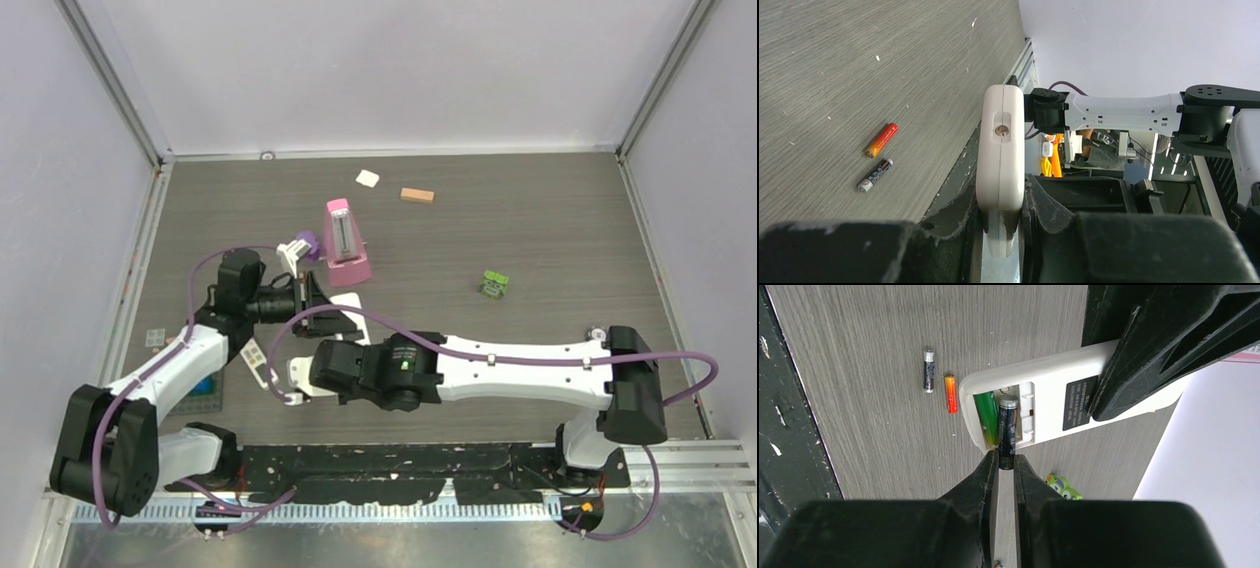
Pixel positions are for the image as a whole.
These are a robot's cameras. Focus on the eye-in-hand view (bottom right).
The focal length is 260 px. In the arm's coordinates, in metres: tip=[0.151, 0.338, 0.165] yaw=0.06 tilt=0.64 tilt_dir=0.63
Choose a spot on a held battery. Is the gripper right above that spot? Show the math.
Held battery: at (1007, 422)
Where the gripper would land: (930, 378)
Gap right in the image ≈ -0.002 m
Gap up in the image ≈ 0.027 m, after correcting for the viewing angle (in raw pixels, the point is below the landing spot)
Image right, in the arm's axes = (cos(yaw), sin(yaw)) = (cos(0.06), sin(0.06)) = (0.998, 0.060)
Image up, in the arm's axes = (-sin(yaw), cos(yaw)) = (-0.060, 0.998)
Move = gap right · image right + gap up · image up = -0.002 · (0.998, 0.060) + 0.027 · (-0.060, 0.998) = (-0.004, 0.027) m
New position = tip + move = (0.151, 0.338) + (-0.004, 0.027) = (0.147, 0.365) m
Distance to move = √((-0.004)² + 0.027²) = 0.027 m
Lined up (within 0.02 m)? 0.027 ≥ 0.02, so no
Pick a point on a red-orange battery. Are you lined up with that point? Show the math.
Red-orange battery: at (950, 393)
Where the gripper would land: (930, 378)
Gap right in the image ≈ 0.019 m
Gap up in the image ≈ -0.021 m
Image right, in the arm's axes = (cos(yaw), sin(yaw)) = (cos(0.06), sin(0.06)) = (0.998, 0.060)
Image up, in the arm's axes = (-sin(yaw), cos(yaw)) = (-0.060, 0.998)
Move = gap right · image right + gap up · image up = 0.019 · (0.998, 0.060) + (-0.021) · (-0.060, 0.998) = (0.020, -0.020) m
New position = tip + move = (0.151, 0.338) + (0.020, -0.020) = (0.171, 0.318) m
Distance to move = √(0.020² + (-0.020)²) = 0.028 m
Lined up (within 0.02 m)? 0.028 ≥ 0.02, so no
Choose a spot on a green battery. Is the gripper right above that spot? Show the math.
Green battery: at (983, 416)
Where the gripper would land: (930, 378)
Gap right in the image ≈ -0.012 m, after correcting for the viewing angle (in raw pixels, the point is right of the landing spot)
Gap up in the image ≈ 0.030 m, after correcting for the viewing angle (in raw pixels, the point is below the landing spot)
Image right, in the arm's axes = (cos(yaw), sin(yaw)) = (cos(0.06), sin(0.06)) = (0.998, 0.060)
Image up, in the arm's axes = (-sin(yaw), cos(yaw)) = (-0.060, 0.998)
Move = gap right · image right + gap up · image up = -0.012 · (0.998, 0.060) + 0.030 · (-0.060, 0.998) = (-0.014, 0.029) m
New position = tip + move = (0.151, 0.338) + (-0.014, 0.029) = (0.137, 0.367) m
Distance to move = √((-0.014)² + 0.029²) = 0.032 m
Lined up (within 0.02 m)? 0.032 ≥ 0.02, so no
